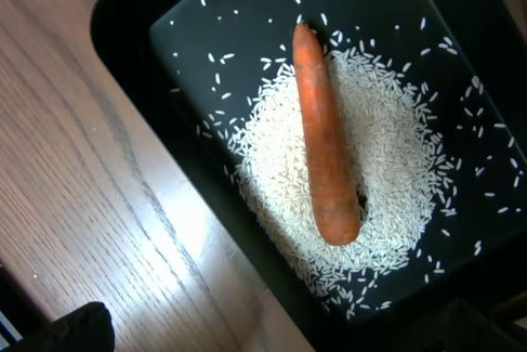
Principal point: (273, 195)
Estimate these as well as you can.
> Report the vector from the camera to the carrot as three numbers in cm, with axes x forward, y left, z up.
(21.0, -3.5, 0.5)
